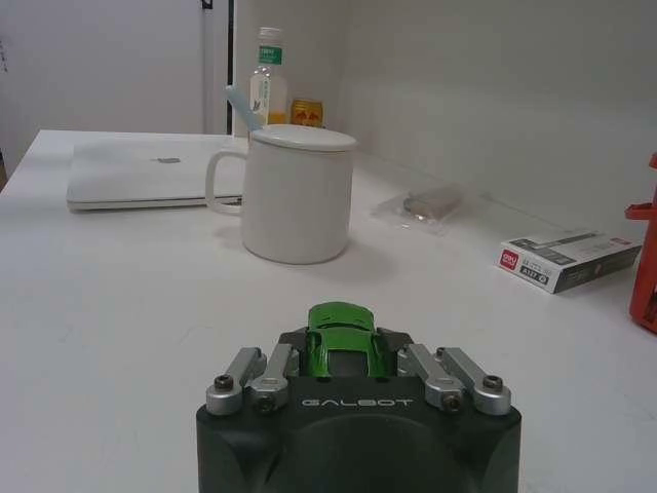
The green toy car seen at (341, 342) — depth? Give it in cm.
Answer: Approx. 19.5 cm.
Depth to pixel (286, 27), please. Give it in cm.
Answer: Approx. 80.0 cm.
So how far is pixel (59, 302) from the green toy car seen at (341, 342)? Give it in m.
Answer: Approx. 0.173 m.
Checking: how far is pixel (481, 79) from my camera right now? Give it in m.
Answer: Approx. 0.567 m.
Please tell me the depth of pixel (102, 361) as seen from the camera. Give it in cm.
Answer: Approx. 19.7 cm.
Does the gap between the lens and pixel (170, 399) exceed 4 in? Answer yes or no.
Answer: Yes.
